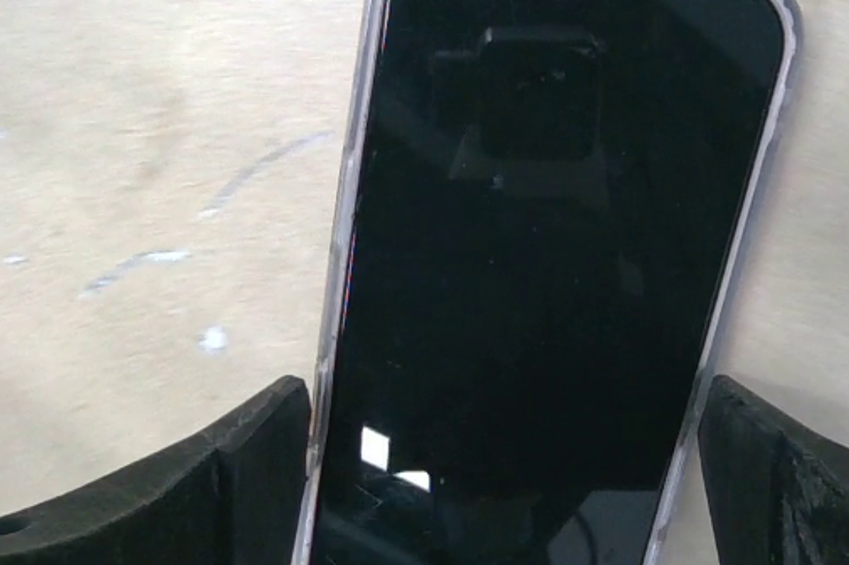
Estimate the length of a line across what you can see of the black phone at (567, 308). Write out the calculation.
Actual size ≈ 7.6 cm
Edge pixels: (333, 263), (712, 336)
Apparent size = √((712 - 333)² + (336 - 263)²) = 386 px
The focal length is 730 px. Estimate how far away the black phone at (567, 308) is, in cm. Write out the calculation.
Distance = focal length × actual size / apparent size = 730 × 7.6 / 386 = 14.4 cm
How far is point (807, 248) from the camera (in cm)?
14.1
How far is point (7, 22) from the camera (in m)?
0.157
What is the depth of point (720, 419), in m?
0.128
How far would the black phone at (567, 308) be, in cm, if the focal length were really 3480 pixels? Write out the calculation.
Distance = focal length × actual size / apparent size = 3480 × 7.6 / 386 = 68.5 cm
